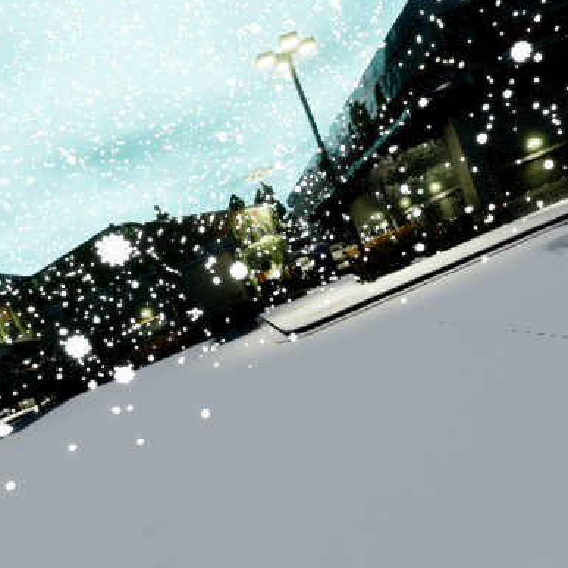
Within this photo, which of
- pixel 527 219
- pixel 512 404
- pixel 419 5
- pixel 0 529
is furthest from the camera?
pixel 419 5

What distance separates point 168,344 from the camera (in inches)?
1482

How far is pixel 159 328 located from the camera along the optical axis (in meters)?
37.7

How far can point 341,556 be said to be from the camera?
3187 mm

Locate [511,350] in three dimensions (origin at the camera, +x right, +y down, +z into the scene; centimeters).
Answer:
(299, 88, 589)

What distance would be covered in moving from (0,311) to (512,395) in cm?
3930

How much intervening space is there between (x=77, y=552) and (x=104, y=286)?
34.0 metres

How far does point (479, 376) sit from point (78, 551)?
5128 mm

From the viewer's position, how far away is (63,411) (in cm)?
2238

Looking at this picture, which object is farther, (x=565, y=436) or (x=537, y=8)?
(x=537, y=8)

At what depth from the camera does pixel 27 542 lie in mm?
6370

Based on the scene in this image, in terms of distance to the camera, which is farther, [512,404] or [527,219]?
[527,219]

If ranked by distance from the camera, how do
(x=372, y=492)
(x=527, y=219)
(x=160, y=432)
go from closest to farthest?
(x=372, y=492) → (x=160, y=432) → (x=527, y=219)

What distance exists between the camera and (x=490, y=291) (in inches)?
392

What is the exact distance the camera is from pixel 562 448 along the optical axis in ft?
10.9

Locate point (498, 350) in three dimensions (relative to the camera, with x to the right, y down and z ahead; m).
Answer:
(2.91, 0.91, 6.09)

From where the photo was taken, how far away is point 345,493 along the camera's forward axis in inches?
159

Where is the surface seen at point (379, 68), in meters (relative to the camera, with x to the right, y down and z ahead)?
(5.40, -11.76, 27.07)

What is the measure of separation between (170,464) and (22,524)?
250 centimetres

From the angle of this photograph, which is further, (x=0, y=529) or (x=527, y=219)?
(x=527, y=219)

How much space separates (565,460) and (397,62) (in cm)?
2603

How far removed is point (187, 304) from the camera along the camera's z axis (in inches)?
1479

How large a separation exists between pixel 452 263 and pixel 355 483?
499 inches
